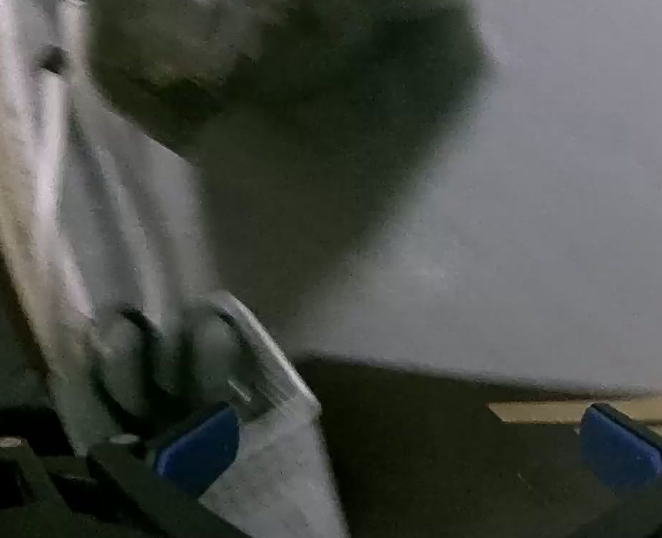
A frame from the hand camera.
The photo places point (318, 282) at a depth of 52.4 cm.
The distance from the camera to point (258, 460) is 25.0 cm.
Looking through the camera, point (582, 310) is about 39.3 cm away.
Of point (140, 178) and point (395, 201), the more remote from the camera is point (140, 178).
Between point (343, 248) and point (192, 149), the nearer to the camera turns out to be point (192, 149).
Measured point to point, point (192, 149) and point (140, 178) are 23.7 cm apart.
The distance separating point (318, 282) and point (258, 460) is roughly 28.6 cm.
